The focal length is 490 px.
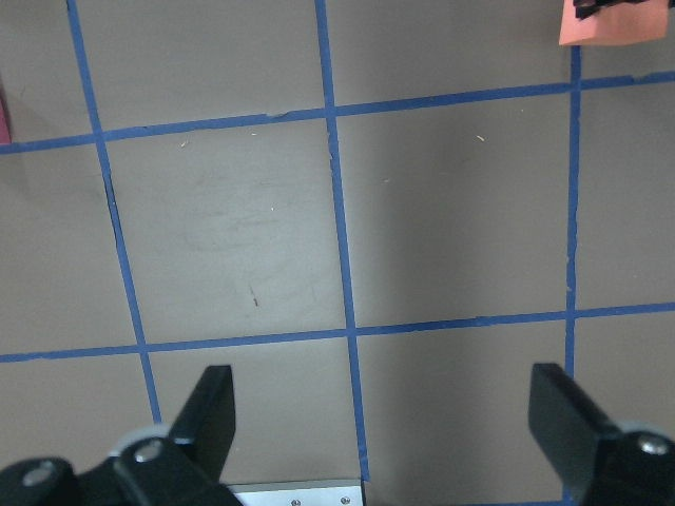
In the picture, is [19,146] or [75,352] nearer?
[19,146]

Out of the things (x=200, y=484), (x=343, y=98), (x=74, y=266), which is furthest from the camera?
(x=74, y=266)

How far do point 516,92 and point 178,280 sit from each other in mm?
399

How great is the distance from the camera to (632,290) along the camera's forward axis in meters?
0.514

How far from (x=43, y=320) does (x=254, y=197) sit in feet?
0.914

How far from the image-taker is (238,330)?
53.8 cm

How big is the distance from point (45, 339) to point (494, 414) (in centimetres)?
51.1

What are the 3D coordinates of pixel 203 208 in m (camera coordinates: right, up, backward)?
(-0.146, 0.046, -0.512)

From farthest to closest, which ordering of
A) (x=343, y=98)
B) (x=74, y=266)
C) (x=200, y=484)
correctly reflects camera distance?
(x=74, y=266) → (x=343, y=98) → (x=200, y=484)

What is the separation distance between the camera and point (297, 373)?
0.546m

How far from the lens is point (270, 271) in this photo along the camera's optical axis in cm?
52.3

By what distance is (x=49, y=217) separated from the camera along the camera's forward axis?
1.701 ft

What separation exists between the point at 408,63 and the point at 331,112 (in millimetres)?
88

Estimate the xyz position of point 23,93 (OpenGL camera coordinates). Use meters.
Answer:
(-0.324, 0.162, -0.493)

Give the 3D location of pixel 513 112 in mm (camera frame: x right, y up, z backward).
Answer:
(170, 139, -484)

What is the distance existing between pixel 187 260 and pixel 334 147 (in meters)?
0.199

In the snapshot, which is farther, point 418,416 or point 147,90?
point 418,416

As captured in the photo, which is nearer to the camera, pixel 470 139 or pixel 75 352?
pixel 470 139

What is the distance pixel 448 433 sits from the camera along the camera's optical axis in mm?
554

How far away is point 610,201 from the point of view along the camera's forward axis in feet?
1.633

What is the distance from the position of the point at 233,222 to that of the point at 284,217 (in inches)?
2.13

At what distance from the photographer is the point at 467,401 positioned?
0.545 meters

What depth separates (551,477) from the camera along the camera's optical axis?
1.838 ft
